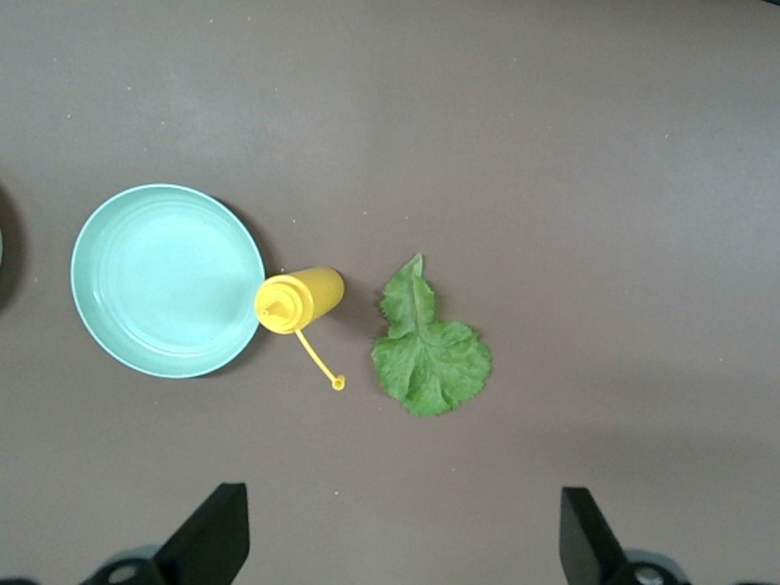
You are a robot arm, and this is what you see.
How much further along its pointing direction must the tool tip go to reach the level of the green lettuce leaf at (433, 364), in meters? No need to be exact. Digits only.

0.40

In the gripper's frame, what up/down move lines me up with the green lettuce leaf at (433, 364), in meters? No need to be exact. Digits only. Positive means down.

0.05

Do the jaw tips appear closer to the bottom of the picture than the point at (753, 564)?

no

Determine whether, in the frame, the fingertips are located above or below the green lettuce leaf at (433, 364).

below

